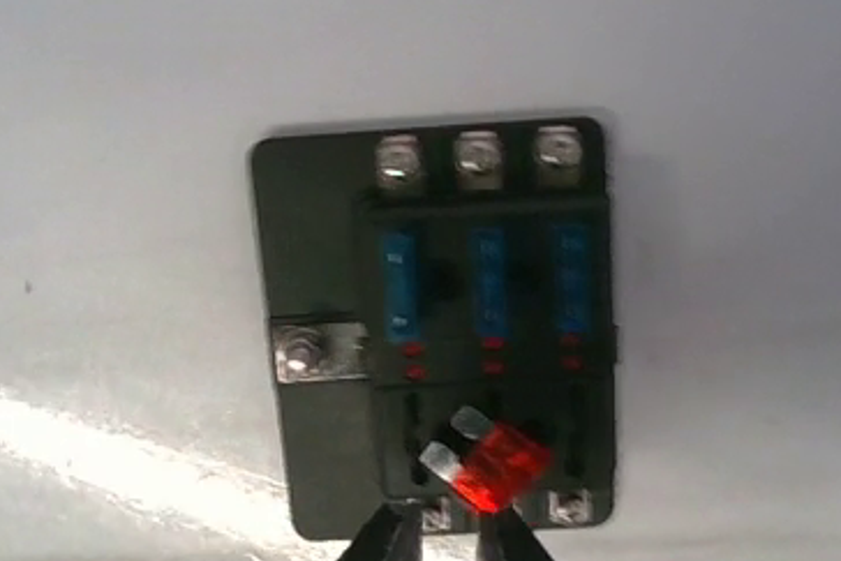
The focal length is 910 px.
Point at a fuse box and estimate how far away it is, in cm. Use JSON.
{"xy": [435, 317], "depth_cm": 16.9}
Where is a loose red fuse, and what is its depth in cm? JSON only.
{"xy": [500, 460], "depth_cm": 17.6}
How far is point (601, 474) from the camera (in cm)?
17.9
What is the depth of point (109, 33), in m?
0.174
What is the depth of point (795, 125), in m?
0.177
